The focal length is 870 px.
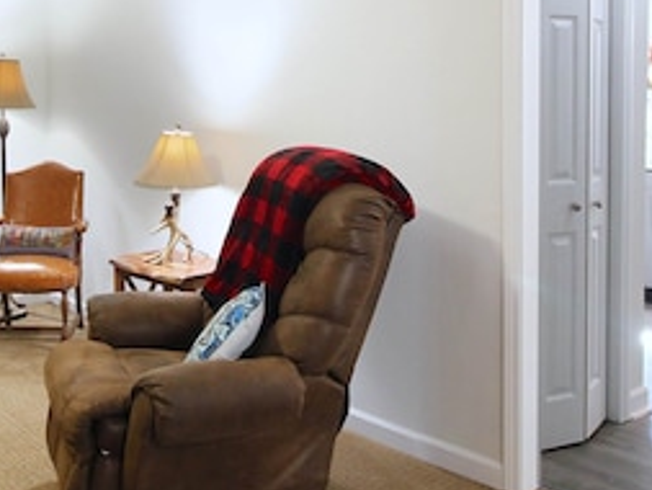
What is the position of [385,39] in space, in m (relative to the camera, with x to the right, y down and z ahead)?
(0.21, -0.77, 3.31)

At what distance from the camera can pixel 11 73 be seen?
4.79 meters

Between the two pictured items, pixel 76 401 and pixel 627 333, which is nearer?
pixel 76 401

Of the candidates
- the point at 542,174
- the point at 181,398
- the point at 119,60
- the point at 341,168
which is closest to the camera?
the point at 181,398

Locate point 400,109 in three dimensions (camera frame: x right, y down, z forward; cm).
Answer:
(26, -50, 329)

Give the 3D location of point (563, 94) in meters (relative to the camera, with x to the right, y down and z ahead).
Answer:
(0.84, -0.56, 3.39)

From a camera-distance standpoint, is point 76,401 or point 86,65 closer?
point 76,401

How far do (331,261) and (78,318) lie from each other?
2.66 metres

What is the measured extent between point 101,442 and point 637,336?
2436 millimetres

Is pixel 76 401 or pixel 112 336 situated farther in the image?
pixel 112 336

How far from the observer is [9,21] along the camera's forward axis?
512 cm

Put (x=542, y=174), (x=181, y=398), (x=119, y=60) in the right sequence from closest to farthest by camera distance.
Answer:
(x=181, y=398) → (x=542, y=174) → (x=119, y=60)

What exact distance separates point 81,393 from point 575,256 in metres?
2.01

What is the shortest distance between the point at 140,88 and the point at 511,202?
240 centimetres

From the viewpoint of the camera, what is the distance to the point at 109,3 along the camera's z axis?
479 cm

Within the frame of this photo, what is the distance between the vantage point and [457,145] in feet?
10.3

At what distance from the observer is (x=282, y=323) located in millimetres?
2683

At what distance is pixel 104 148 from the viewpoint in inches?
197

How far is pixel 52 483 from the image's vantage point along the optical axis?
115 inches

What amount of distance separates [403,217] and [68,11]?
3230mm

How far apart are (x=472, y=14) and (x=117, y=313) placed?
1585 millimetres

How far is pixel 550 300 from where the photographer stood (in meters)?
3.49

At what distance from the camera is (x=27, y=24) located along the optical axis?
5.21 meters
